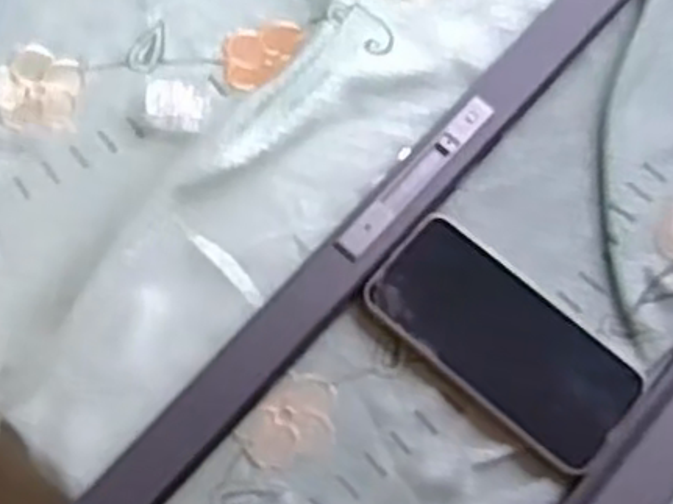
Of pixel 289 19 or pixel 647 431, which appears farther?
pixel 289 19

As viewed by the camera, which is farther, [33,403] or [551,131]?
[551,131]

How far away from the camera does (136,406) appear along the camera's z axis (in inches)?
22.89

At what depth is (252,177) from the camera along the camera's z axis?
64.1cm

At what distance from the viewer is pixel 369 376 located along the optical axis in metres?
0.615

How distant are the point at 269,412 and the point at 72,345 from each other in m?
0.120

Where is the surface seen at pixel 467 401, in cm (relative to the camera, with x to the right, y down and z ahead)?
(7.5, 8.7, 61.3)

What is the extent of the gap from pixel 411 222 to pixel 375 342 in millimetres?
77

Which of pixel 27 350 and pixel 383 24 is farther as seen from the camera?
pixel 383 24

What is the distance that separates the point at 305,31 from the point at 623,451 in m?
0.320

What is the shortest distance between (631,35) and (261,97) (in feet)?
0.846

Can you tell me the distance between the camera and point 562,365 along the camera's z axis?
2.057 ft

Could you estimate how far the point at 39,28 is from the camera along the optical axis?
2.156ft

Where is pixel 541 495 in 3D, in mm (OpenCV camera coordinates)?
(115, 138, 603)

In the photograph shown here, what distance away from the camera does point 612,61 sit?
70.5 centimetres

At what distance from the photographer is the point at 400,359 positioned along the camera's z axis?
2.033 ft

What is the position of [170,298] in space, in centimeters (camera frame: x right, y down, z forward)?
(-9.8, 2.8, 61.1)

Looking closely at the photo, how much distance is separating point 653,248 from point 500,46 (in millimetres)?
163

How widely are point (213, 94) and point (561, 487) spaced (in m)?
0.316

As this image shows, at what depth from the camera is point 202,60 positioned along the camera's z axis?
0.670 metres

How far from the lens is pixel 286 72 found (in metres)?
0.645
